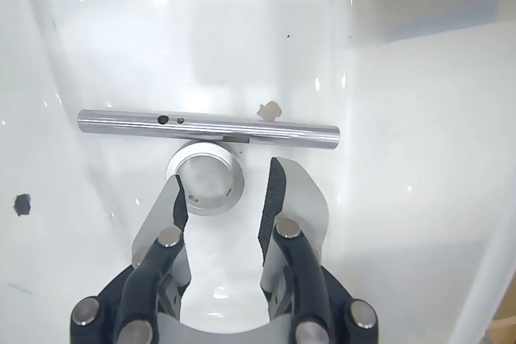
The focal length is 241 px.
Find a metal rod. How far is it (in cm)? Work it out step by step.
Location: (208, 130)
Edges: (76, 119), (339, 135)
Size in the image = sqrt((339 - 76)^2 + (135 - 119)^2) = 263 px
Actual size: about 16.5 cm
Distance from the camera = focal length * actual size / size in the image = 241 * 16.5 / 263 = 15.1 cm
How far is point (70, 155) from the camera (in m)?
0.162
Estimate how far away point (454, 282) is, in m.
0.204
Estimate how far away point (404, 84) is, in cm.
14.6
